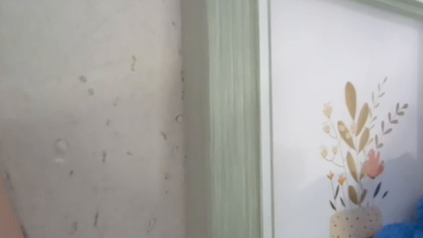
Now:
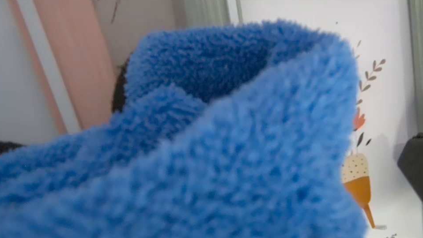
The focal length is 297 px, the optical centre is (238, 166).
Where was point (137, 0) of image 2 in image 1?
out of view
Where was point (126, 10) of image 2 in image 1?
out of view
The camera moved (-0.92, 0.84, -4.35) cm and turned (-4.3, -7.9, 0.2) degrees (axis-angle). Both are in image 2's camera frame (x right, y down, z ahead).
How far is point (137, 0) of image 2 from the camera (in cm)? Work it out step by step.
Same point in image 1: out of view, so can't triangulate
Estimated depth ≈ 12.0 cm
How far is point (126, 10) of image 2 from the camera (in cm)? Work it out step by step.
Same point in image 1: out of view, so can't triangulate
Estimated depth ≈ 11.9 cm
